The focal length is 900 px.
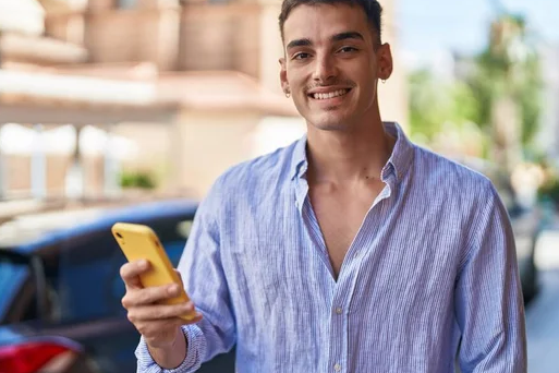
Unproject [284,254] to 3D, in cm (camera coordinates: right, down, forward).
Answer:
(1, 13, 174)

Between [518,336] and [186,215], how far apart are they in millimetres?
2580

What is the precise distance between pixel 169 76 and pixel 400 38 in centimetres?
487

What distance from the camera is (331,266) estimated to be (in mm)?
1723

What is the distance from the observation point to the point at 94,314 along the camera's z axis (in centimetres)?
359

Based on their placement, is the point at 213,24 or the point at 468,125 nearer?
the point at 213,24

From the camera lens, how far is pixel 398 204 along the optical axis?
1.73m

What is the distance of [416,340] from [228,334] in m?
0.40

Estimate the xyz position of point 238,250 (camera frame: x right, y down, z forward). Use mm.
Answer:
(-83, 127, 1795)

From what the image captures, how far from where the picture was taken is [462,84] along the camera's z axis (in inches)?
2382

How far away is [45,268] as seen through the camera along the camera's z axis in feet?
11.5

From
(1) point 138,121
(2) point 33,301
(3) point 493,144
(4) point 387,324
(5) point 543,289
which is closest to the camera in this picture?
(4) point 387,324

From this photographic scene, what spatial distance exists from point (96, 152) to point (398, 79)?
5980 mm

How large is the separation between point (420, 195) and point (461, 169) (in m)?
0.10

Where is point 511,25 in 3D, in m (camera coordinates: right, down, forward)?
(8.94, -6.19, 34.52)

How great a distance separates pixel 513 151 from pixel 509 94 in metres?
2.63

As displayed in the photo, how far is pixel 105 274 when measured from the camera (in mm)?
3678

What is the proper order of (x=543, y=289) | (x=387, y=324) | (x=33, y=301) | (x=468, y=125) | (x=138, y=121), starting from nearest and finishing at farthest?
(x=387, y=324) < (x=33, y=301) < (x=543, y=289) < (x=138, y=121) < (x=468, y=125)

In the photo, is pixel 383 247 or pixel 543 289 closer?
pixel 383 247

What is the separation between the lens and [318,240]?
174 cm

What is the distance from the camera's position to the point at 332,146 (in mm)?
1813

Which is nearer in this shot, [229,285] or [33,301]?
[229,285]

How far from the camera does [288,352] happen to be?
68.1 inches
